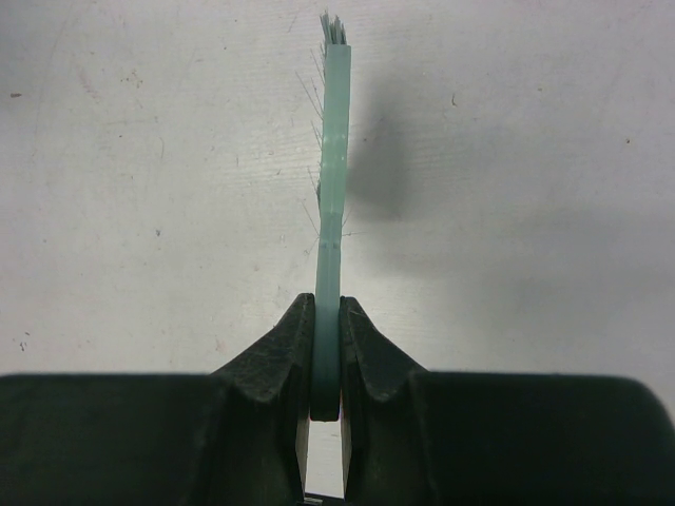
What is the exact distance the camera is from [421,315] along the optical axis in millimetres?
305

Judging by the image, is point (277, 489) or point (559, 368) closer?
point (277, 489)

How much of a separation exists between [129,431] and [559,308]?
303mm

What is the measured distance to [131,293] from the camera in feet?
1.196

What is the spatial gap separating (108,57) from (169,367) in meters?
0.268

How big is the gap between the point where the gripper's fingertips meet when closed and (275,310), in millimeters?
191

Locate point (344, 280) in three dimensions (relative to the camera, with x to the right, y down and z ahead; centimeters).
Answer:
(0.7, 2.2, 31.6)

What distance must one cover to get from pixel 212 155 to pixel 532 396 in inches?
12.94

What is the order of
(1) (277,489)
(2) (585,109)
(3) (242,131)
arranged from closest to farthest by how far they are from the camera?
(1) (277,489) → (2) (585,109) → (3) (242,131)

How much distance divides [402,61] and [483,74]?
0.181 ft

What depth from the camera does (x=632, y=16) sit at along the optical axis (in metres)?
0.251

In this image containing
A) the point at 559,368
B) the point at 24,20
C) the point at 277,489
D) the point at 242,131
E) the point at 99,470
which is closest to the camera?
the point at 99,470

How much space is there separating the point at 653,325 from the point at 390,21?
26.9cm

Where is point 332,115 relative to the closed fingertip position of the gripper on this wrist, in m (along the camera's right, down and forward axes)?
(0.002, -0.070, 0.005)

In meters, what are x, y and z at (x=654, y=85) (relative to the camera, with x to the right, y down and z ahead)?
(0.196, -0.102, 0.252)

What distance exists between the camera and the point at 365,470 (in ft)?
0.216

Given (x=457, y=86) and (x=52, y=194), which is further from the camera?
(x=52, y=194)

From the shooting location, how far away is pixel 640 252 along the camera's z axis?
26.6 centimetres

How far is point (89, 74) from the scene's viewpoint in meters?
0.347

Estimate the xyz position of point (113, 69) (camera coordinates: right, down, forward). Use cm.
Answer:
(-18.4, -15.1, 34.0)

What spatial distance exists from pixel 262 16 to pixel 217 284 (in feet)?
0.686

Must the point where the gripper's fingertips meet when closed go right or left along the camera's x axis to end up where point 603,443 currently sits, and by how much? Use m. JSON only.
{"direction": "right", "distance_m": 0.023}

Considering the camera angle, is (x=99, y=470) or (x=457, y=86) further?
(x=457, y=86)

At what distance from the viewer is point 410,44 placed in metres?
0.283

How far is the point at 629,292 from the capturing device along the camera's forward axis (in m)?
0.270

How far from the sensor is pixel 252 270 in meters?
0.333

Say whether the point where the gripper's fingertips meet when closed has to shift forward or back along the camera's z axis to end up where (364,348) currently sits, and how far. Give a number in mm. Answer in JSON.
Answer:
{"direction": "back", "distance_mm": 55}
